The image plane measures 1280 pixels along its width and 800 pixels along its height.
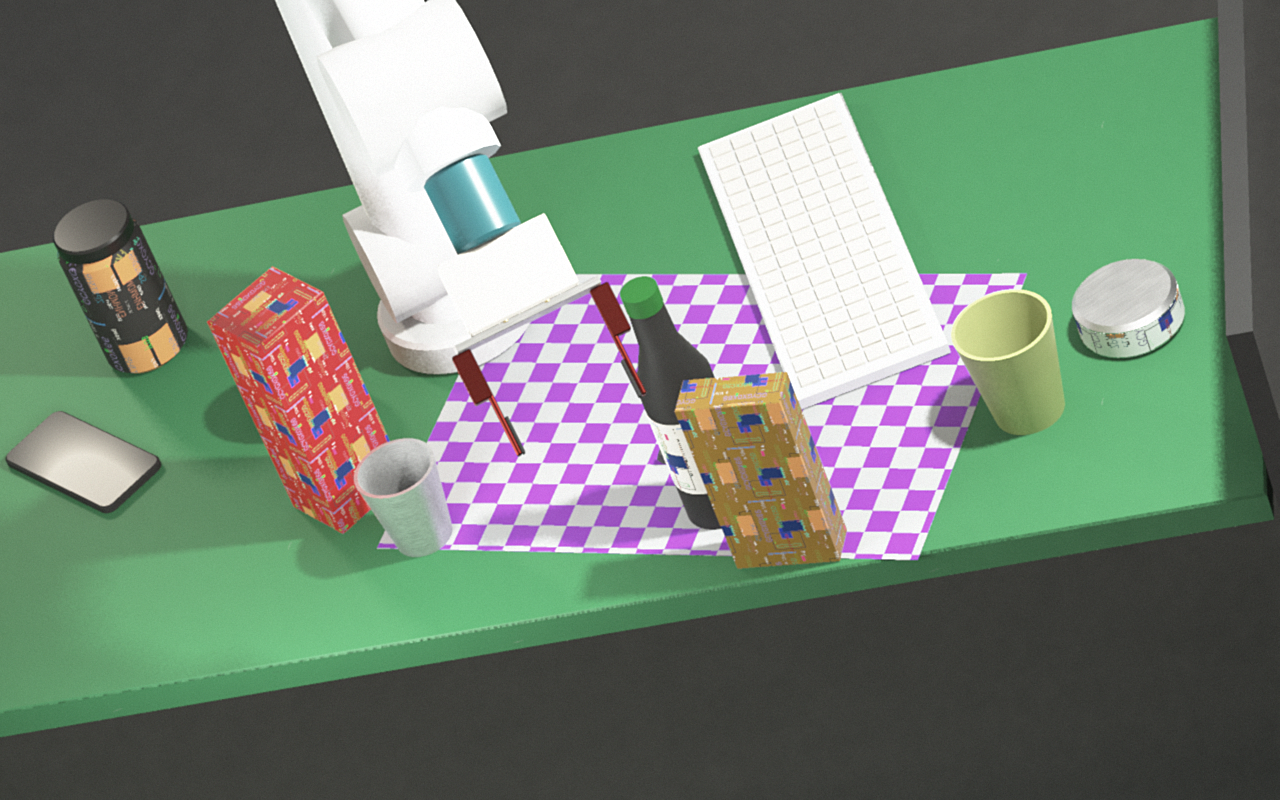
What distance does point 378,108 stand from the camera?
13.022ft

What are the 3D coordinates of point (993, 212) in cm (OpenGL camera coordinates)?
(29.0, 15.4, -446.1)

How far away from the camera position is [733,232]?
177.90 inches

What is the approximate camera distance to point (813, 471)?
4.163 meters

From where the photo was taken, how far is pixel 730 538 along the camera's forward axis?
4213mm

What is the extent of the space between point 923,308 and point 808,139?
0.855 ft

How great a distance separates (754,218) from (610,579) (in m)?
0.400

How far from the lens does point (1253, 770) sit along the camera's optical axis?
187.64 inches

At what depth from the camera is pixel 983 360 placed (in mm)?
4189

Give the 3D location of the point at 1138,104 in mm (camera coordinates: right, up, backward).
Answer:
(413, 245, -4508)

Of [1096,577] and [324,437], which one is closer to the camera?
[324,437]

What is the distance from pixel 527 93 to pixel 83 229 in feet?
4.232

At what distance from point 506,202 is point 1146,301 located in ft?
1.872

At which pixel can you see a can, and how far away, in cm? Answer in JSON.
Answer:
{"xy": [1128, 308], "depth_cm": 427.1}

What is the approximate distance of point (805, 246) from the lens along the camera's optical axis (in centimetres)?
447.3

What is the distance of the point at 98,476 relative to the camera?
454.1cm

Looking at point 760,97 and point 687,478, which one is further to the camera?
point 760,97

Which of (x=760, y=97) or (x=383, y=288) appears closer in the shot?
(x=383, y=288)
